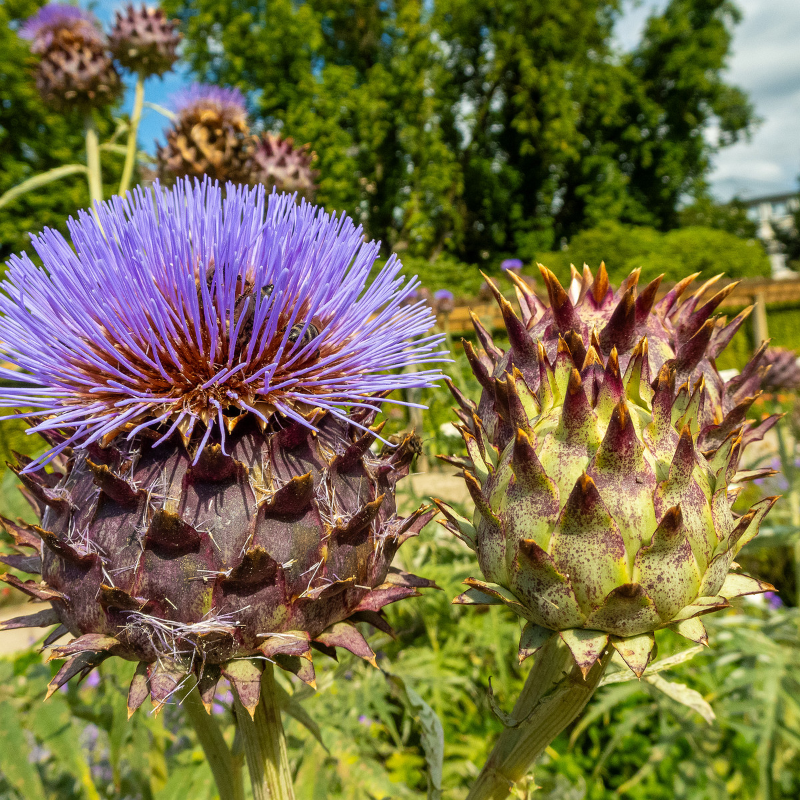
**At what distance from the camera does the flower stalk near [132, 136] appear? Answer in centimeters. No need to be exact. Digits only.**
63

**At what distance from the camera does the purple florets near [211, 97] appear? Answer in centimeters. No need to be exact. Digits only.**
67

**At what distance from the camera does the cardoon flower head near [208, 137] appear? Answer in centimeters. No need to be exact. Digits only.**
62

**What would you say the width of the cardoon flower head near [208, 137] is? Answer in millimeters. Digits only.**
65

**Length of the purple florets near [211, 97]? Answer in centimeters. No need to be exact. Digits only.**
5

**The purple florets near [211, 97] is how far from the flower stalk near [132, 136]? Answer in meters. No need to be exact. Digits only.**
0.07

